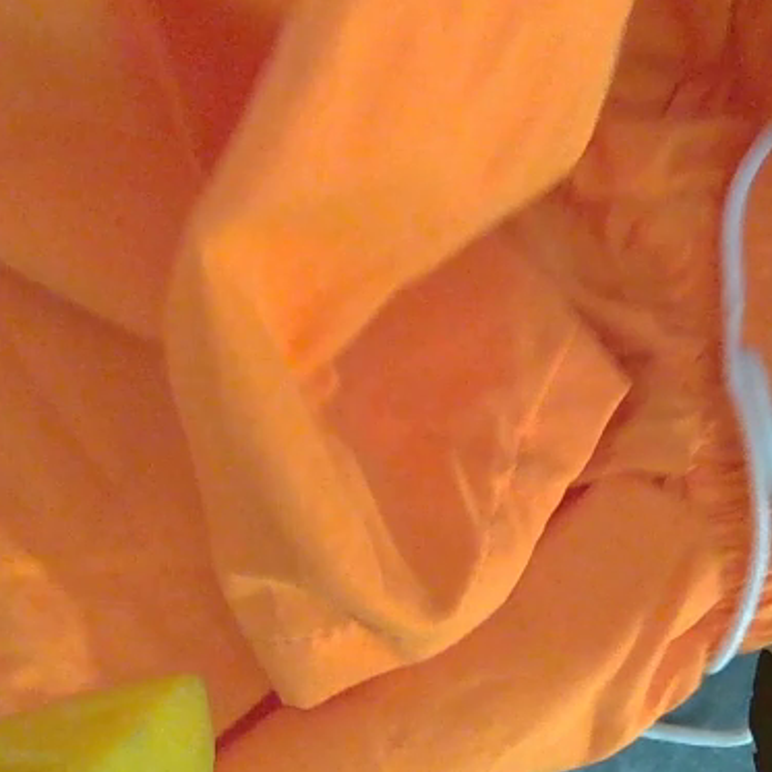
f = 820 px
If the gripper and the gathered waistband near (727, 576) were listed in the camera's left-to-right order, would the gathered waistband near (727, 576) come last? yes
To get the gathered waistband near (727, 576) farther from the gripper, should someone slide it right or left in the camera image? right
